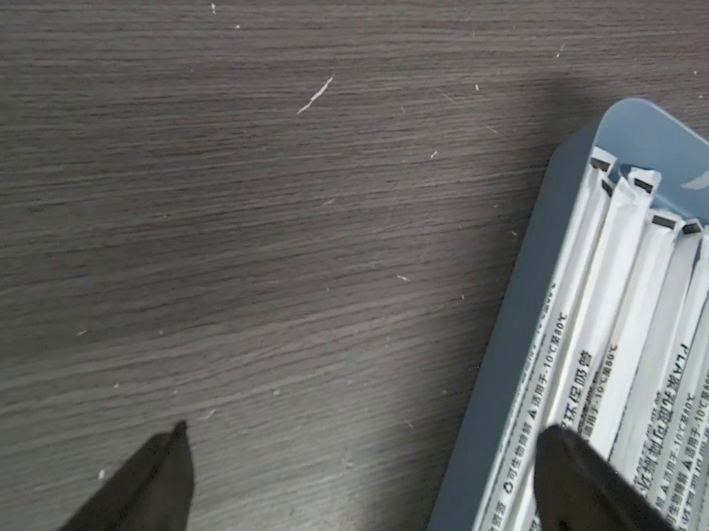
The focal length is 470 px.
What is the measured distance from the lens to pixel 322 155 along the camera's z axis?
203 mm

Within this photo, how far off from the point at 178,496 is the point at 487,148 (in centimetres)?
19.0

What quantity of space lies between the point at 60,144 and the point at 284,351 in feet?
0.371

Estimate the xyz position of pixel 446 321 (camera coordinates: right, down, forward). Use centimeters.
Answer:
(4.1, 2.2, 21.6)

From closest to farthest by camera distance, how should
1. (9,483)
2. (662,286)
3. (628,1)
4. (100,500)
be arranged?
(100,500) < (9,483) < (662,286) < (628,1)

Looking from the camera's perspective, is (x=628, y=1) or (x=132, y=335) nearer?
(x=132, y=335)

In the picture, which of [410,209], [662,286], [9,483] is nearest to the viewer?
[9,483]

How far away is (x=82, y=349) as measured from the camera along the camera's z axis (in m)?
0.173

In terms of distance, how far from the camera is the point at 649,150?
9.01 inches

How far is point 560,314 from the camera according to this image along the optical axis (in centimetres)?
21.8

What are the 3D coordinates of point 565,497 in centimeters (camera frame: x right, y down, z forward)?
(3.5, 3.5, 8.4)

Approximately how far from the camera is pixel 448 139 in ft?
0.728

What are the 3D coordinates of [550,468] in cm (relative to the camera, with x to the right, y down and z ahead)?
(3.5, 3.3, 9.0)

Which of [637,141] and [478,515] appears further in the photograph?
[637,141]

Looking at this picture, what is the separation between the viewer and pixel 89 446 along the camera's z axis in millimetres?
173

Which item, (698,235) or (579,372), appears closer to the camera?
(579,372)

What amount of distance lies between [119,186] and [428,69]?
147 mm

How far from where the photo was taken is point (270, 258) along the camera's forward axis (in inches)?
7.67

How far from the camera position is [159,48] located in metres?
0.185

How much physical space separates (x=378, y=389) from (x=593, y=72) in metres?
0.197

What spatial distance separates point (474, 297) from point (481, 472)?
0.068m

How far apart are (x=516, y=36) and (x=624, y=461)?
0.199m

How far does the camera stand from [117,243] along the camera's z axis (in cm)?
17.8
